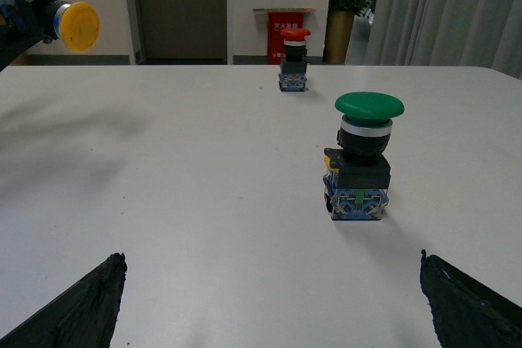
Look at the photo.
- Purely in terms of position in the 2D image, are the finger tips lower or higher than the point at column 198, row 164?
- lower
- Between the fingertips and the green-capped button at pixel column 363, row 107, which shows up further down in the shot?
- the fingertips
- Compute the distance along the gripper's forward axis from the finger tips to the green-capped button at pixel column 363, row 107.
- about 11.8 cm
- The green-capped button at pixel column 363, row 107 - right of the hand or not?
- yes
